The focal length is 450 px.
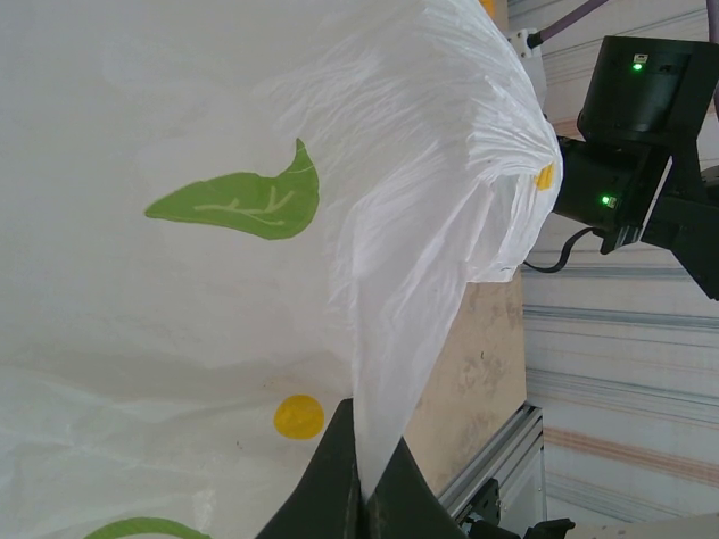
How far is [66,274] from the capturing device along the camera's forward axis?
0.22 m

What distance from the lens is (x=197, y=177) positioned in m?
0.27

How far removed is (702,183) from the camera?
27.2 centimetres

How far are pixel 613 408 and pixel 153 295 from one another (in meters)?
0.73

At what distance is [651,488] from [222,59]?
839 millimetres

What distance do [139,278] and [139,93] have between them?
0.10 meters

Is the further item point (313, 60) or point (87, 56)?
point (313, 60)

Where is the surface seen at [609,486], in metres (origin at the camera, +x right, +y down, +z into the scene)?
(0.417, 0.361, 0.738)

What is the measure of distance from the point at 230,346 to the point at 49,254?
0.11 meters

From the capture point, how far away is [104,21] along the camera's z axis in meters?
0.23

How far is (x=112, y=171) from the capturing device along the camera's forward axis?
238 millimetres

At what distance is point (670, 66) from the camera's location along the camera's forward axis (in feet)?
0.86

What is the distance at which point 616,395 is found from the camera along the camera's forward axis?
0.71m

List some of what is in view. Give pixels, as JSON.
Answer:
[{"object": "bag", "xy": [372, 281]}]

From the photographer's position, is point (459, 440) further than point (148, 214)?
Yes

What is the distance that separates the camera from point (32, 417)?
21.1 cm

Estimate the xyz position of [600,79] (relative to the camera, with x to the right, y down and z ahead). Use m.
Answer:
(0.158, -0.125, 0.289)
